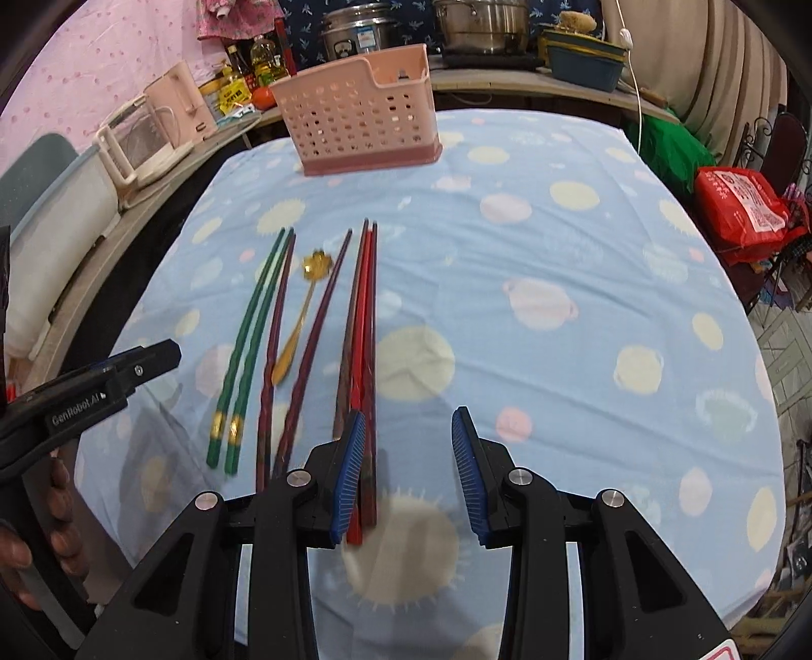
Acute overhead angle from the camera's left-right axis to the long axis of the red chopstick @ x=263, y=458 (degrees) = 83
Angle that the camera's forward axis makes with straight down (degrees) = 36
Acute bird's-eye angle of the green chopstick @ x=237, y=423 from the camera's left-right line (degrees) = 75
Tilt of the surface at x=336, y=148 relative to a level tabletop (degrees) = 90
